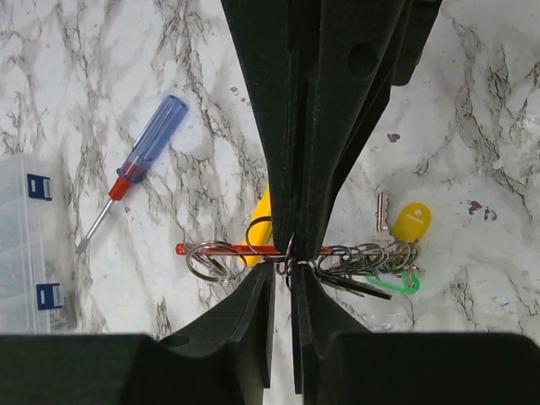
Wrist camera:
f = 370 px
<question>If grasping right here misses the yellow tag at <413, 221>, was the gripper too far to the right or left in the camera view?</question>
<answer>left</answer>
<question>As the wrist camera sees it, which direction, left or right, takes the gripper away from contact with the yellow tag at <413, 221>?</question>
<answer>left</answer>
